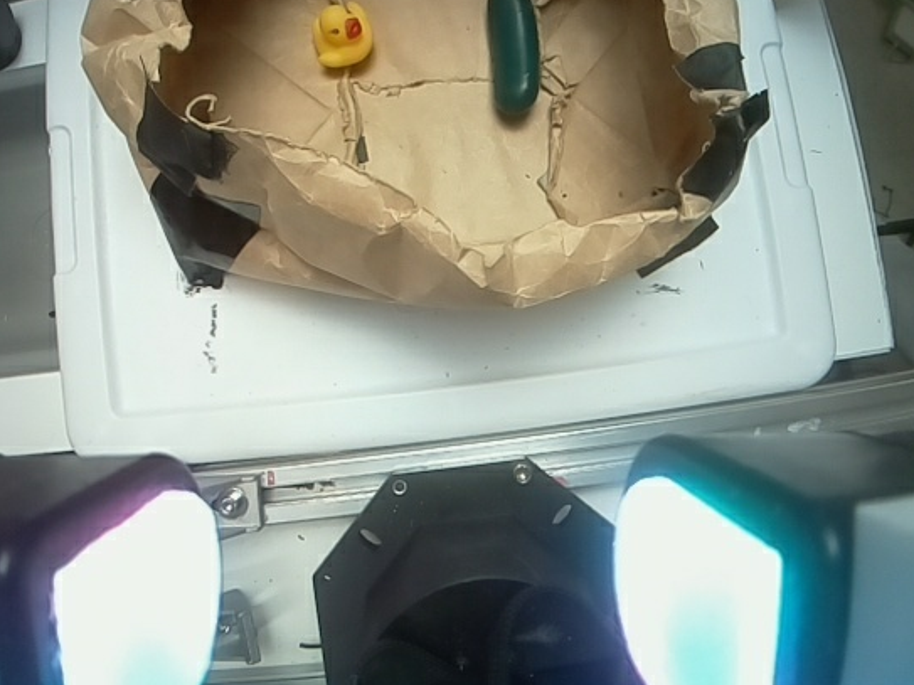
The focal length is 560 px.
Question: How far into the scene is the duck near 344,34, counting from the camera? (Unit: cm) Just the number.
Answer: 28.9

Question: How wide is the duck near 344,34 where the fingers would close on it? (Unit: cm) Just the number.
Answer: 3.2

